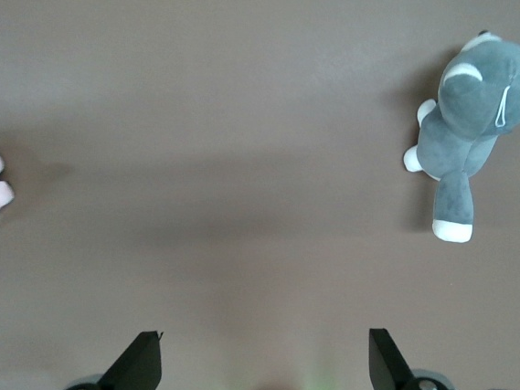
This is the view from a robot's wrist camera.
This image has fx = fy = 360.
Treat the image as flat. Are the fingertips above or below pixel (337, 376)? above
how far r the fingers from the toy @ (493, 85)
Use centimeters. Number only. 39
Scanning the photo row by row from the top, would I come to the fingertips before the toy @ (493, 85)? no
